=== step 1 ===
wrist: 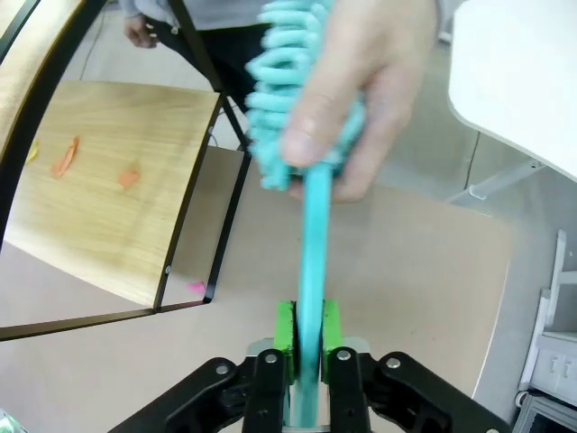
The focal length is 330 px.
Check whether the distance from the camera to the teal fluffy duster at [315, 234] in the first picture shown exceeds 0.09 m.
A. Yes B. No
A
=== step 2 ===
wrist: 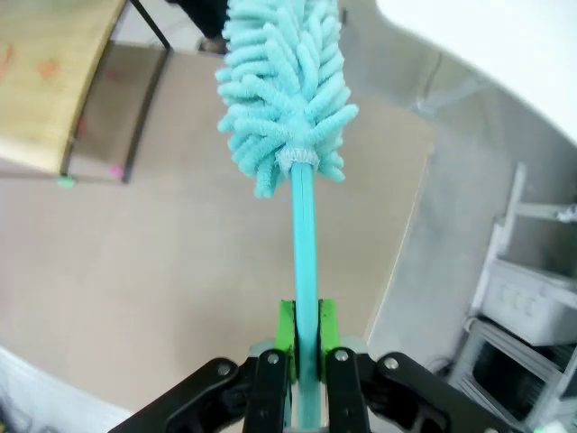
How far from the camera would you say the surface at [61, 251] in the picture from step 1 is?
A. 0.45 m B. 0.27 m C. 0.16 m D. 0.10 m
B
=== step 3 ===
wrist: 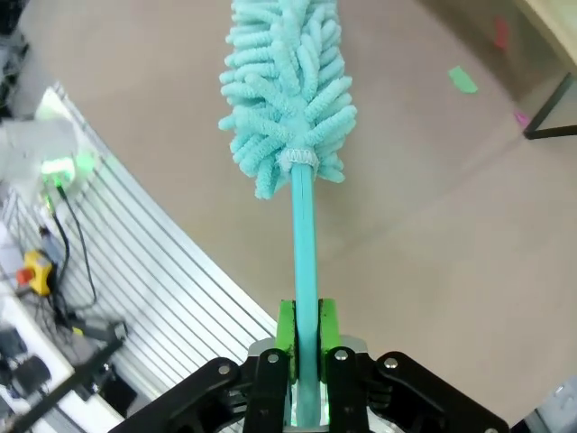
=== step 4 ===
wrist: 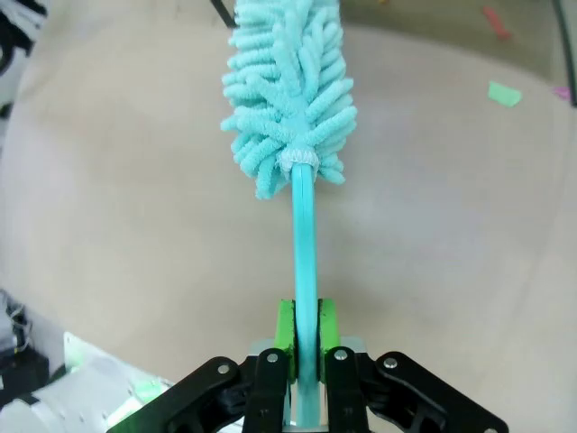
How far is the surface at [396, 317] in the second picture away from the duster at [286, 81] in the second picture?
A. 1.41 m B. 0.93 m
A
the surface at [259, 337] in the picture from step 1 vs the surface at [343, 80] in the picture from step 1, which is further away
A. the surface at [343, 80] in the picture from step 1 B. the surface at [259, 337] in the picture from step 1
B
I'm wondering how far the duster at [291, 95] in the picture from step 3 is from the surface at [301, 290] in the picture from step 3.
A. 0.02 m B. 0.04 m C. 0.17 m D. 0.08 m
D
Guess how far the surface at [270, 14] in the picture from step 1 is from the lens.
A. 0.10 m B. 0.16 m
B
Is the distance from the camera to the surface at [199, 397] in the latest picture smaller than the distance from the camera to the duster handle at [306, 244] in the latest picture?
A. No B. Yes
B
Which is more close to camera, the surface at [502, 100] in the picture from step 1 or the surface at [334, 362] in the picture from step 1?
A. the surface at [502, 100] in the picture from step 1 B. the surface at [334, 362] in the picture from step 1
B
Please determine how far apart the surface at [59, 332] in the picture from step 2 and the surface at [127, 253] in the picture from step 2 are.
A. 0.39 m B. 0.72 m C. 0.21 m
C
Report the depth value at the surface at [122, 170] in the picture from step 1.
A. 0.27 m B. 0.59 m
A
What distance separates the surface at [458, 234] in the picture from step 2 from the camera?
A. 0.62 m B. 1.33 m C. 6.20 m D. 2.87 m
B
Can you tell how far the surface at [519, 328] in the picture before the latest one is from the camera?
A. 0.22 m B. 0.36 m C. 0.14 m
B
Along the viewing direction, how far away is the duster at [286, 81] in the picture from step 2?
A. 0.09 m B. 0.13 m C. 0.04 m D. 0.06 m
B
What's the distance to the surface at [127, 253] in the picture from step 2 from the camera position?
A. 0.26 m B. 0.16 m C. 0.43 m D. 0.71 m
C
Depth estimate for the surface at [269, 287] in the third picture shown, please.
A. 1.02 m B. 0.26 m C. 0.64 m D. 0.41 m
D
